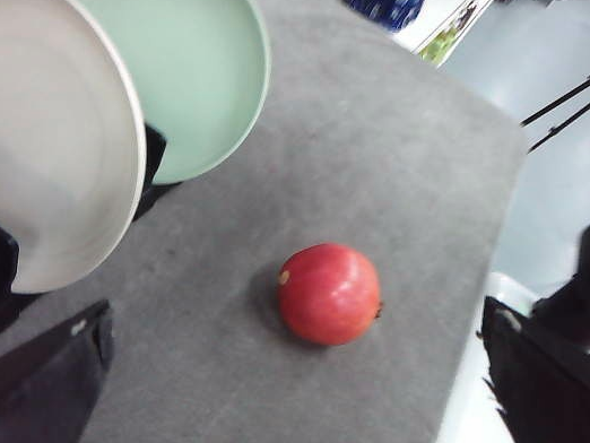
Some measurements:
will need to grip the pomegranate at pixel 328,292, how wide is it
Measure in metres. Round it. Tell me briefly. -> To grasp the pomegranate at pixel 328,292, the gripper must open about 0.08 m.
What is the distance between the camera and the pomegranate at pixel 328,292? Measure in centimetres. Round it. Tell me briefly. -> Measured from the camera, the pomegranate at pixel 328,292 is 39 cm away.
